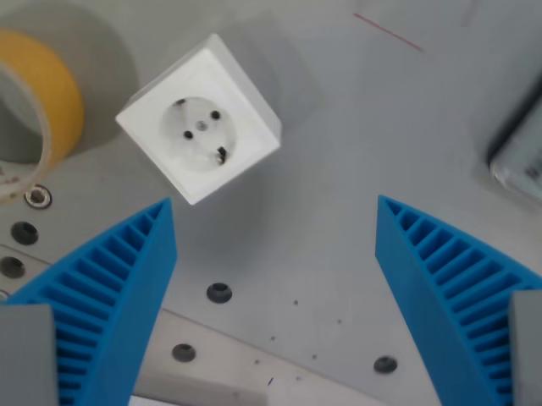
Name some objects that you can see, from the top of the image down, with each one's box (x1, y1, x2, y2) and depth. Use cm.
- yellow tape roll: [0, 30, 84, 201], 26.2 cm
- white power socket: [117, 34, 281, 205], 27.6 cm

